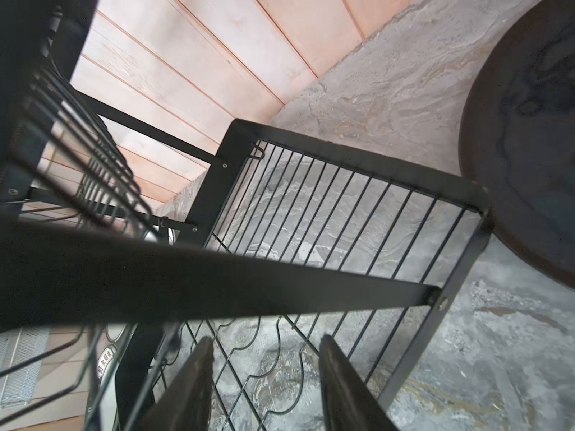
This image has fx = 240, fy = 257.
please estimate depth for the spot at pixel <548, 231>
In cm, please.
15.8
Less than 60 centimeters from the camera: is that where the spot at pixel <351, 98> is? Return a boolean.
true
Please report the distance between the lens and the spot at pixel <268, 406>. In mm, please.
255
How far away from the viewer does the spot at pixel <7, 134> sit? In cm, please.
5.6
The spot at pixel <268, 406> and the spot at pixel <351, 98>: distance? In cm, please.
33.1
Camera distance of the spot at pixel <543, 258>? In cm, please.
15.4
